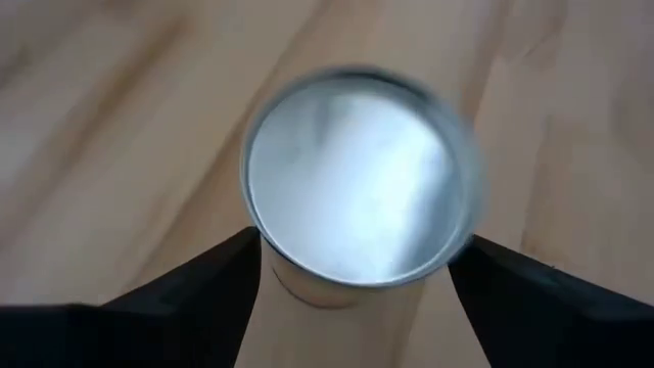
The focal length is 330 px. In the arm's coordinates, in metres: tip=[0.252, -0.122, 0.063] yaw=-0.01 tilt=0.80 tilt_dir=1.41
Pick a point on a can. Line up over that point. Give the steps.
Can: pixel (357, 179)
Going straight down, the gripper lands at: (359, 245)
Error right in the picture: about -0.005 m
Error up in the picture: about 0.013 m
Picture right, in the arm's axes = (cos(yaw), sin(yaw)) = (cos(-0.01), sin(-0.01)) = (1.000, -0.010)
Picture up, in the arm's axes = (-sin(yaw), cos(yaw)) = (0.010, 1.000)
Move = error right * picture right + error up * picture up = -0.005 * (1.000, -0.010) + 0.013 * (0.010, 1.000) = (-0.005, 0.013) m
Target = tip + move = (0.252, -0.122) + (-0.005, 0.013) = (0.247, -0.109) m
Distance to move = sqrt((-0.005)^2 + 0.013^2) = 0.014 m
Lined up before the move (within 0.02 m)? 0.014 < 0.02, so yes
